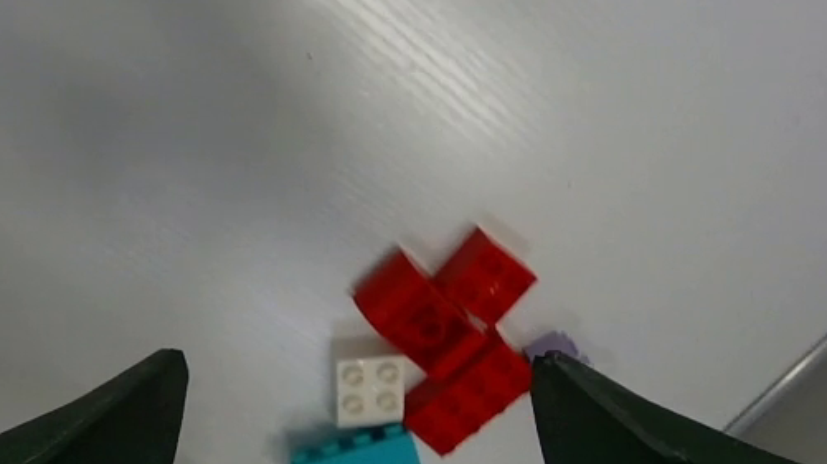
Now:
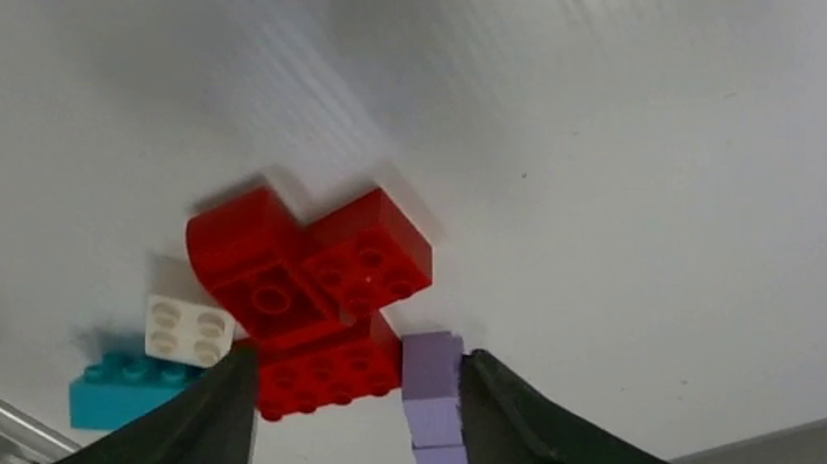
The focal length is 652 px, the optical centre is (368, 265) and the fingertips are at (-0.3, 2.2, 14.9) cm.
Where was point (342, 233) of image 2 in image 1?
[464, 263]
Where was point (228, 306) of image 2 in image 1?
[401, 347]
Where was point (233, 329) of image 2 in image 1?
[405, 371]
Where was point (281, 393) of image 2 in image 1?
[451, 421]
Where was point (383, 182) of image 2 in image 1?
[478, 221]
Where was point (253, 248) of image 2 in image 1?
[406, 293]
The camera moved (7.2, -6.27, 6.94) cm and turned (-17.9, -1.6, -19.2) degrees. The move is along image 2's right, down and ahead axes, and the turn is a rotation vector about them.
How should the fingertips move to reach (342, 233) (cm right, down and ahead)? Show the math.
Same point in image 1: (464, 263)
Lens distortion: small
With the camera's turn undone = (464, 263) rotated by (17.9, 1.6, 19.2) degrees = (517, 93)
Disparity in x = 517 − 342 = 175 px
Pixels from centre = 517 − 368 = 149 px
Depth = (focal length × move right − pixels from centre × move ahead) ÷ disparity = (652 × 7.2 − 149 × 6.94) ÷ 175 = (4694.4 − 1034.06) ÷ 175 = 3660.34 ÷ 175 = 20.9 cm
Right of the camera = (x − centre x) × depth ÷ focal length = (342 − 368) × 20.9 ÷ 652 = -0.8 cm
Down from the camera = (y − centre y) × depth ÷ focal length = (233 − 265) × 20.9 ÷ 652 = -1.0 cm
Offset = (right, down, depth) − fingertips = (-0.8, -1.0, 20.9) − (-0.3, 2.2, 14.9) = (-0.5, -3.2, 6.0) cm
Between the fingers? no
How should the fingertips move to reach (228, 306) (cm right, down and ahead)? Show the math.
Same point in image 1: (401, 347)
Lens distortion: small
With the camera's turn undone = (401, 347) rotated by (17.9, 1.6, 19.2) degrees = (425, 155)
Disparity in x = 425 − 228 = 197 px
Pixels from centre = 425 − 368 = 57 px
Depth = (focal length × move right − pixels from centre × move ahead) ÷ disparity = (652 × 7.2 − 57 × 6.94) ÷ 197 = (4694.4 − 395.58) ÷ 197 = 4298.82 ÷ 197 = 21.8 cm
Right of the camera = (x − centre x) × depth ÷ focal length = (228 − 368) × 21.8 ÷ 652 = -4.7 cm
Down from the camera = (y − centre y) × depth ÷ focal length = (306 − 265) × 21.8 ÷ 652 = 1.4 cm
Offset = (right, down, depth) − fingertips = (-4.7, 1.4, 21.8) − (-0.3, 2.2, 14.9) = (-4.4, -0.8, 6.9) cm
Between the fingers? no
